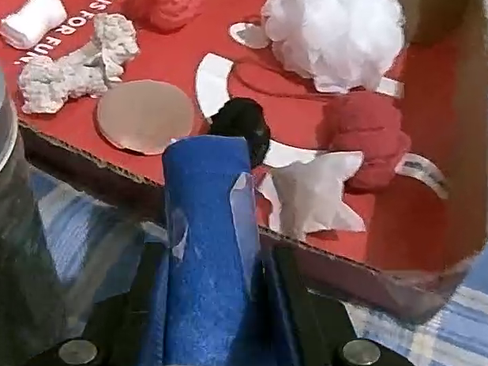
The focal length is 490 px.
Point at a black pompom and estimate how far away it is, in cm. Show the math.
Position in the image: (242, 117)
Edges: (221, 107), (268, 147)
Apparent span = √((268 − 221)² + (147 − 107)²) = 62 px
True span ≈ 3.3 cm
Depth = focal length × true span / apparent span = 490 × 3.3 / 62 = 26.1 cm
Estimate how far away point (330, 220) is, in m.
0.219
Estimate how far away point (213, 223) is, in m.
0.123
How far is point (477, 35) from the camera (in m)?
0.285
